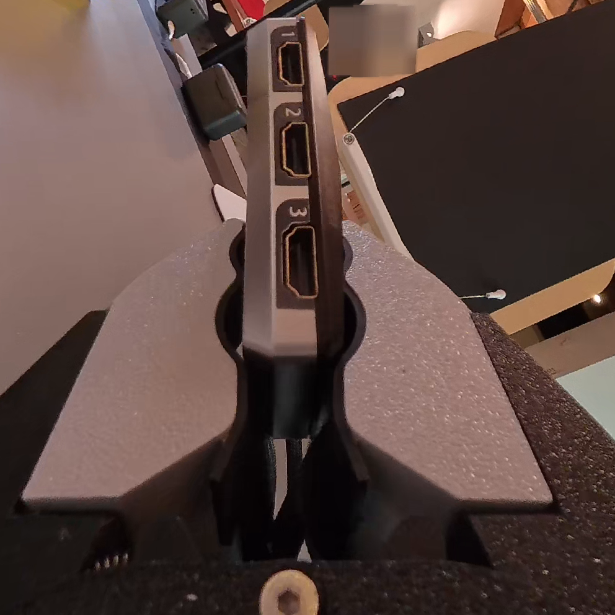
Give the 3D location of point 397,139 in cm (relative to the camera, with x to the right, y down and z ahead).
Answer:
(10.1, -19.5, 55.2)

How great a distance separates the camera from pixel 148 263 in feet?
1.11

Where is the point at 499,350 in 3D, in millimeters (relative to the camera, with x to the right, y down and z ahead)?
(33, 7, 88)

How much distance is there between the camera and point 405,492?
0.07 meters

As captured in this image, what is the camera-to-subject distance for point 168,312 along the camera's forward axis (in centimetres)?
9.4

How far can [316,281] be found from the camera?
0.09m

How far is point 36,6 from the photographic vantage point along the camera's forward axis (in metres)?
0.33

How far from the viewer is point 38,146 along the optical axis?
0.887 ft

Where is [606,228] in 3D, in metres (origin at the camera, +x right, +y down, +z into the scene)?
(0.335, -0.093, 0.560)

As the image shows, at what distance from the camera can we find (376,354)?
0.284 feet

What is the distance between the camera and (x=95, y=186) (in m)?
0.31

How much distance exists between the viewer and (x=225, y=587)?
54 millimetres
